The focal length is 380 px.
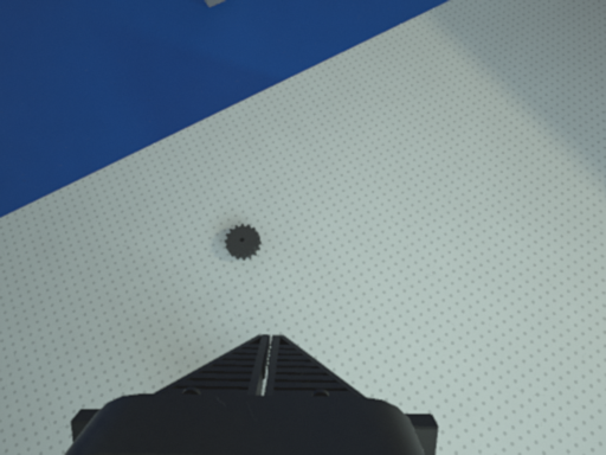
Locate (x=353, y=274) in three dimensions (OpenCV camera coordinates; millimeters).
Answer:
(62, 57, 463)

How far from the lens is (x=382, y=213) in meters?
0.492

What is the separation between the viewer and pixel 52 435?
1.346 ft

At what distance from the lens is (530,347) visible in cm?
42.0

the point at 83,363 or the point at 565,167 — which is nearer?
the point at 83,363

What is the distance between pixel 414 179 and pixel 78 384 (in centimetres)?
48.1

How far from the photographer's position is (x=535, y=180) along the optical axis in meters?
0.499

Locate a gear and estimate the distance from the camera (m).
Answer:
[243, 242], 0.469 m

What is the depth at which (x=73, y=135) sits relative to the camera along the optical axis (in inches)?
52.92

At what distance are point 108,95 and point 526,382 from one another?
1.542m

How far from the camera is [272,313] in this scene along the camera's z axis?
1.474 ft

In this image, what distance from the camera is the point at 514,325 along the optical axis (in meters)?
0.431

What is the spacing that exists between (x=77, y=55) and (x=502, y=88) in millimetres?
1590

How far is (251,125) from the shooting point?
557 millimetres

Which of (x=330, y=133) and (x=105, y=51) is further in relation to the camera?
(x=105, y=51)

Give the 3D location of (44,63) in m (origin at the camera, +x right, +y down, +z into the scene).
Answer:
(-1.022, -0.648, 1.488)

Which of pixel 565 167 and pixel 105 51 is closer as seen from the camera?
pixel 565 167

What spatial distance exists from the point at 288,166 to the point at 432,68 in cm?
27.9
